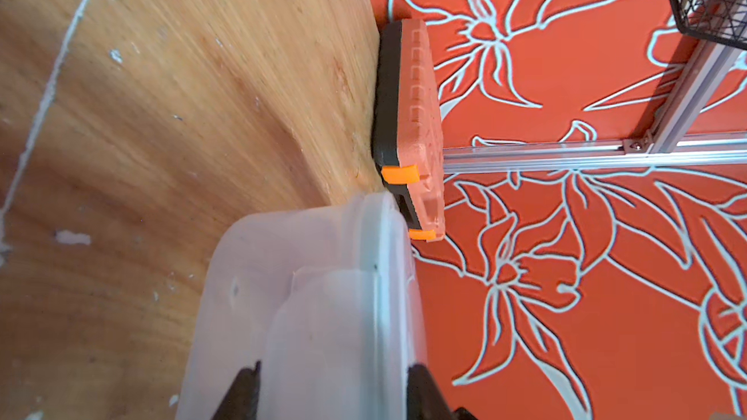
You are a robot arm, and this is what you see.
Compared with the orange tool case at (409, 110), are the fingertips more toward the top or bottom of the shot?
Bottom.
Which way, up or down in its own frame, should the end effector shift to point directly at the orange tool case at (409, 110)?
down
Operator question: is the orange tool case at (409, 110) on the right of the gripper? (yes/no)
Yes.
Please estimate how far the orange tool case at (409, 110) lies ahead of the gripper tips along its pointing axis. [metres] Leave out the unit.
0.331
